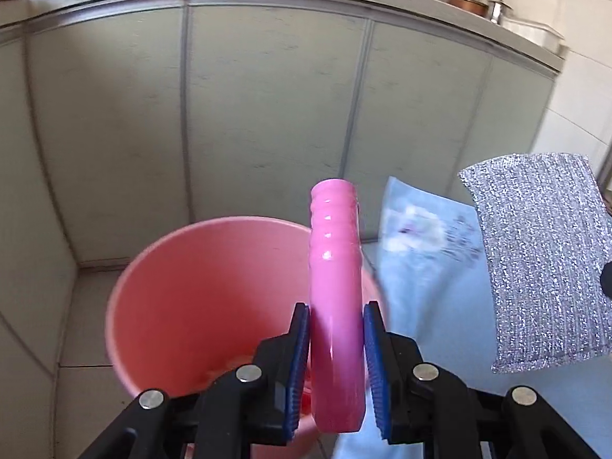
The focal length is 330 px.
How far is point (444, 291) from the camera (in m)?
0.30
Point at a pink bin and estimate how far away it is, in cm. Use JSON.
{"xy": [173, 295], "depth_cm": 29.6}
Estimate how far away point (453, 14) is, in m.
0.64
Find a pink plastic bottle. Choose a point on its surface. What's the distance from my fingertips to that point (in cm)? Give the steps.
Where the fingertips would meet: at (337, 315), depth ≈ 13.1 cm
Pink plastic bottle: at (334, 295), depth ≈ 12.4 cm
Forward = object depth - fingertip depth = 12.4 - 13.1 = -0.7 cm
Right of the fingertips ≈ -0.1 cm
Down from the fingertips ≈ -1.0 cm
Distance = √(forward² + right² + down²) = √((-0.7)² + (-0.1)² + (-1.0)²) = 1.2 cm
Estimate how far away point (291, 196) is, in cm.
85.5
